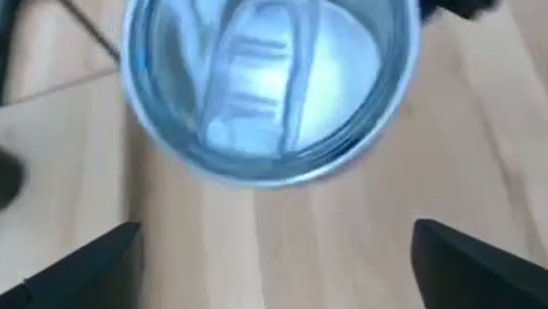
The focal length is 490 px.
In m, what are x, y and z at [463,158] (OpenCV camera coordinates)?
(0.138, 0.003, 0.366)

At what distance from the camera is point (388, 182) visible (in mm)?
376

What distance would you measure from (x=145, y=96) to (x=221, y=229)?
255 millimetres

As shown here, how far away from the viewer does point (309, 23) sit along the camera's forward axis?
156 millimetres

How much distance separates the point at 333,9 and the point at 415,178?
0.24 metres

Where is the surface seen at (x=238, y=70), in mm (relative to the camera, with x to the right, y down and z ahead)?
(-12, -27, 158)

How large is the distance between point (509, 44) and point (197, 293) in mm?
315

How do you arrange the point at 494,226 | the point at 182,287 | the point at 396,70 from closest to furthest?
the point at 396,70
the point at 494,226
the point at 182,287

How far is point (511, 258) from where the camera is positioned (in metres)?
0.09

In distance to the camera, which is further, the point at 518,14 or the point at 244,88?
the point at 518,14

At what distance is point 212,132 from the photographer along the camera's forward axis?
0.515ft

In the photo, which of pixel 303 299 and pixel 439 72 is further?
pixel 439 72

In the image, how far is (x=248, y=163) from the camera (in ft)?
0.51

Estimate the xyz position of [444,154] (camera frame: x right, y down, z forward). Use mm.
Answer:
(126, 0, 372)

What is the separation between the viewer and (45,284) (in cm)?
7.1

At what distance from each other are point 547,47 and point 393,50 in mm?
293

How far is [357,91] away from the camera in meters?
0.15

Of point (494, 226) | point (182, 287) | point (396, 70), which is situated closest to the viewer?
point (396, 70)

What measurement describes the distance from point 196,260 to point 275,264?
69 millimetres

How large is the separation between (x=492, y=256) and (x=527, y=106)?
1.052 ft

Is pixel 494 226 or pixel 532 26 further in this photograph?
pixel 532 26

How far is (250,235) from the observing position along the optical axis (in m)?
0.39

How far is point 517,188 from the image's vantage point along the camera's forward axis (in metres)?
0.35
